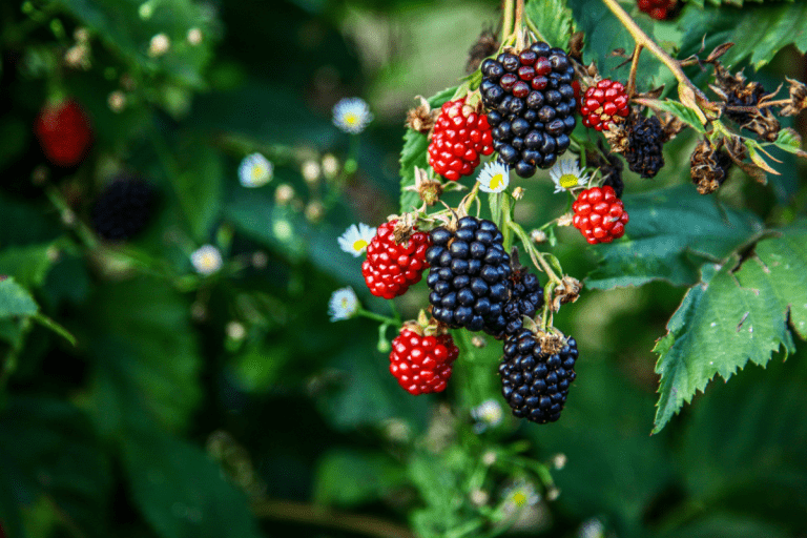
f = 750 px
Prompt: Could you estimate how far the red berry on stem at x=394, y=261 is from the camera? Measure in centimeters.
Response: approx. 14.6 cm

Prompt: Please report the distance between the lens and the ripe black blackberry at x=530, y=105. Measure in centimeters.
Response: approx. 13.5 cm

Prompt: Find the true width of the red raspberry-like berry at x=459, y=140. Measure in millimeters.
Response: approx. 12 mm

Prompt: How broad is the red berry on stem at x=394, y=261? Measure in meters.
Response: approx. 0.012 m

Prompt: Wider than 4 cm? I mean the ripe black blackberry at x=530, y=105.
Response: no

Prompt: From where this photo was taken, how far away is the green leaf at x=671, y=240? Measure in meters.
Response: approx. 0.174 m

